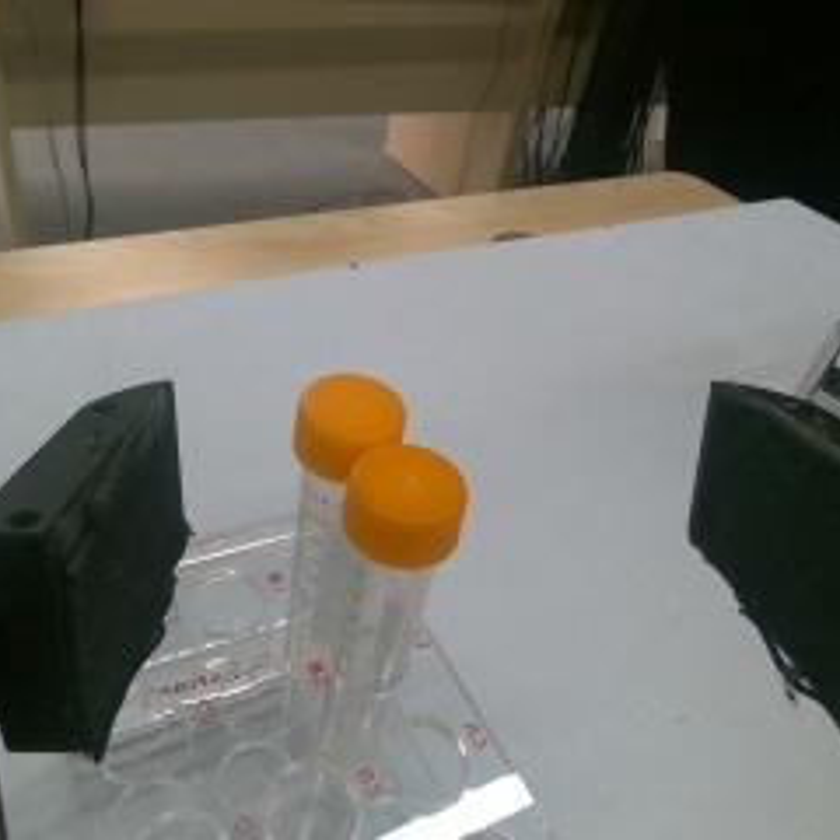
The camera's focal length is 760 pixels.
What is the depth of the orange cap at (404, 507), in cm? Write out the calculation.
Real size ≈ 2.1 cm
Edge pixels: (391, 566), (417, 450)
Apparent size = sqrt((417 - 391)^2 + (566 - 450)^2) = 119 px
Distance from the camera = focal length * real size / apparent size = 760 * 2.1 / 119 = 13.4 cm
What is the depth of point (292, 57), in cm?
151.1
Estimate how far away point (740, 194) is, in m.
1.336
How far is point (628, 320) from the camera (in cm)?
42.3
